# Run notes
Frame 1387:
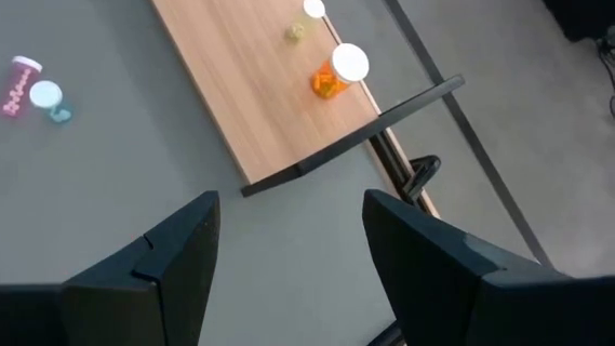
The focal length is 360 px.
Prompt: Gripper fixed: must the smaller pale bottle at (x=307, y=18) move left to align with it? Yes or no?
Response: Yes

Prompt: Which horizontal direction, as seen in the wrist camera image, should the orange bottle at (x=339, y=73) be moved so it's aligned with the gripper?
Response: left

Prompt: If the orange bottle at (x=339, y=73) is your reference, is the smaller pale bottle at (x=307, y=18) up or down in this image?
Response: up

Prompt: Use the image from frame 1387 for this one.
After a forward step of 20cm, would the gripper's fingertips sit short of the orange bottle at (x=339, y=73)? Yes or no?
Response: Yes

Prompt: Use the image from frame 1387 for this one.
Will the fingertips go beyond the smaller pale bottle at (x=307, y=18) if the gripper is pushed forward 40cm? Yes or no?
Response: Yes

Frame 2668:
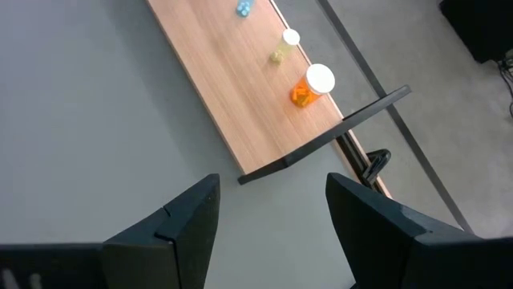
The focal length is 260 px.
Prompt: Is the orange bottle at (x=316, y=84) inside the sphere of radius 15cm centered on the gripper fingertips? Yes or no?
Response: No

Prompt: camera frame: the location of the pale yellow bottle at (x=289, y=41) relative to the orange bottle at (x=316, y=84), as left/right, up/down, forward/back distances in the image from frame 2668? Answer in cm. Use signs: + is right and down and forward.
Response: -3.5, -6.5, +1.2

